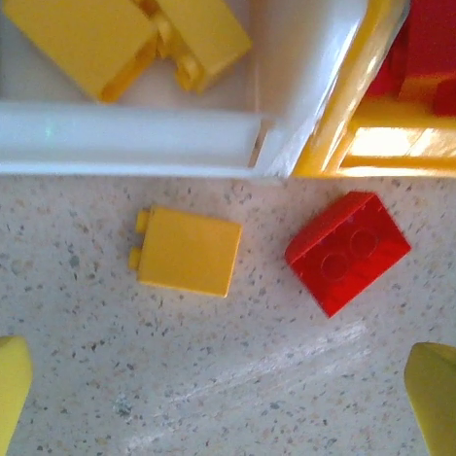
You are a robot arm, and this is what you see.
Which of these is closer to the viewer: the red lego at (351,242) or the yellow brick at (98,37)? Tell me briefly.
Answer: The yellow brick is closer.
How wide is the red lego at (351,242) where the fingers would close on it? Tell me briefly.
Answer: Looks like 0.046 metres.
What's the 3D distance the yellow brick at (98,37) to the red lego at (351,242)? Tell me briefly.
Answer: Straight line: 0.123 metres.
